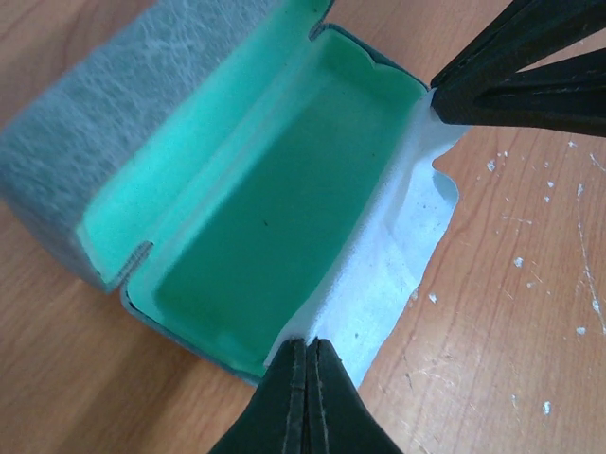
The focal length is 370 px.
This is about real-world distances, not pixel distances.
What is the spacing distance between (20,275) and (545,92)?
0.615 feet

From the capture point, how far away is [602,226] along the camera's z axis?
0.722 ft

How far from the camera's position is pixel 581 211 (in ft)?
0.718

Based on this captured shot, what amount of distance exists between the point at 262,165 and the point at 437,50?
15.0cm

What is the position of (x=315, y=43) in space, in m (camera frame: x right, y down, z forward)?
(0.008, -0.089, 0.178)

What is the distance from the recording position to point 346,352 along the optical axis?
13.2 centimetres

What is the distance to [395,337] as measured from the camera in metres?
0.152

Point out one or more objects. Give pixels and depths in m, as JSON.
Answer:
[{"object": "case", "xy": [274, 236], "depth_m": 0.148}, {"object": "lid", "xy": [113, 113], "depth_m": 0.058}, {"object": "cloth", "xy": [398, 256], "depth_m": 0.150}]

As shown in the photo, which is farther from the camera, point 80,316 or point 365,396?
point 365,396

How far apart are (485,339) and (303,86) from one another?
0.145m

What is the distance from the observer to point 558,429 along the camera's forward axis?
0.529 feet

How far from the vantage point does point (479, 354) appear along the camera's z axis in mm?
162

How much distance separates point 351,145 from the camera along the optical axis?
0.582ft

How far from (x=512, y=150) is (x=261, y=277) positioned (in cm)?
17.3

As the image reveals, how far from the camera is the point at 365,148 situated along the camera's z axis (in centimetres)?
17.9

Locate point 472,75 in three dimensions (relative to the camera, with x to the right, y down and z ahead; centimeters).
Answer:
(5.8, -5.2, 12.5)

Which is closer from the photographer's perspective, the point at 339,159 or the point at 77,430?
the point at 77,430

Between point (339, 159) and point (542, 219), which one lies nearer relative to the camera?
point (339, 159)
